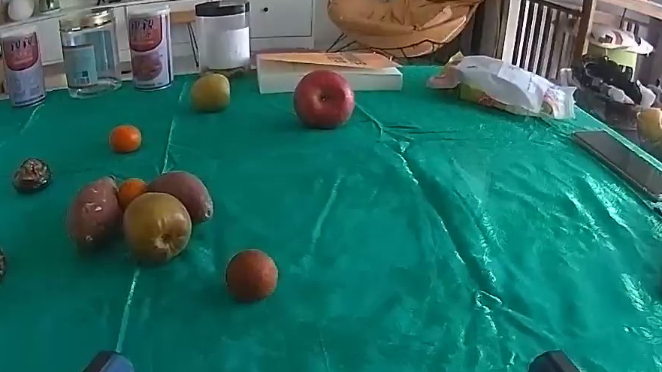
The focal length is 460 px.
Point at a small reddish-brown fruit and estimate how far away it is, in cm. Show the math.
Position in the image: (252, 275)
Opposite edges: (225, 276), (277, 276)
Size in pixels = 277 - 225 = 52 px
Actual size ~ 3.2 cm
Depth = focal length * actual size / size in pixels = 460 * 3.2 / 52 = 28.3 cm
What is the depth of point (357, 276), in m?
0.312
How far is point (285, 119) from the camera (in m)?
0.543
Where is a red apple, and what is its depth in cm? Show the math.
Position in the image: (323, 98)
Opposite edges: (294, 99), (354, 99)
Size in pixels = 354 - 294 = 60 px
Actual size ~ 6.6 cm
Depth = focal length * actual size / size in pixels = 460 * 6.6 / 60 = 50.6 cm
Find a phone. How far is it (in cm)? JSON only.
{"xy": [624, 160], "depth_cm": 49.1}
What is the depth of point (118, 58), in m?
0.636
